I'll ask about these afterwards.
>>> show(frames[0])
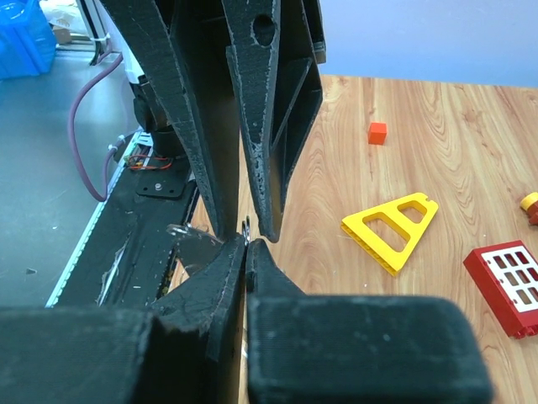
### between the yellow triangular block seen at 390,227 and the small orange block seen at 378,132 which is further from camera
small orange block

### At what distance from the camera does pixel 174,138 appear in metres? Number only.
0.531

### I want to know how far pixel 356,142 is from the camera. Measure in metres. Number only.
0.599

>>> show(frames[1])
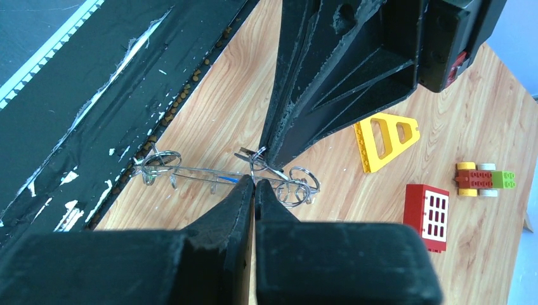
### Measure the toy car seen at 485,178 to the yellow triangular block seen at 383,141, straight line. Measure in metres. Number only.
0.232

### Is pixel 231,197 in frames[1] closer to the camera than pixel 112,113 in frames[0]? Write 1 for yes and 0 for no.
1

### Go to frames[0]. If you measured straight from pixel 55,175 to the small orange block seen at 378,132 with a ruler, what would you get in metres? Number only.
0.512

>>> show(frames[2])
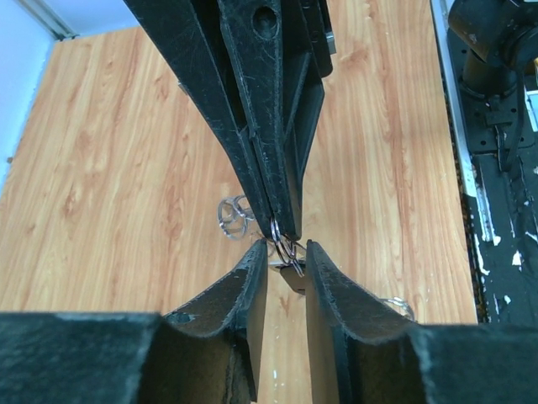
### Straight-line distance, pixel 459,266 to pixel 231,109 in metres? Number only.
0.348

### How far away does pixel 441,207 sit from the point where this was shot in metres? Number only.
0.407

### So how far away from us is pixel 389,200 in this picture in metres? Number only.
0.428

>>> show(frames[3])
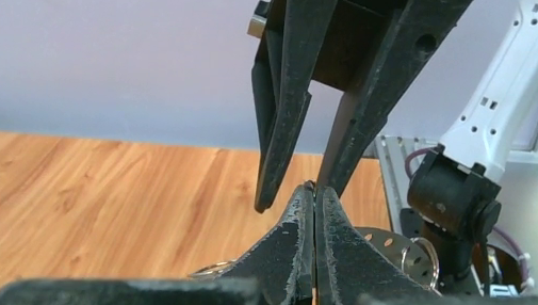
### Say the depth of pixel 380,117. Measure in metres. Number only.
0.169

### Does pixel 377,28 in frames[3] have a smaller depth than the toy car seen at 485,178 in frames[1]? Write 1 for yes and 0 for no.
1

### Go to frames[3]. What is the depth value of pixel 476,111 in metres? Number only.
0.443

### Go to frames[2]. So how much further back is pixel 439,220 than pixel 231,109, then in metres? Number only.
0.274

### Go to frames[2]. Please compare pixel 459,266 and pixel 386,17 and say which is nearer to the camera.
pixel 459,266

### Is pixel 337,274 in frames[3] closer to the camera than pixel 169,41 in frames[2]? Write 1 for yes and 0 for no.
1

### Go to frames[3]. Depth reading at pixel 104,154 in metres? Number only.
0.738

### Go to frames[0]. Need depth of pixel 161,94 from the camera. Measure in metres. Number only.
0.132

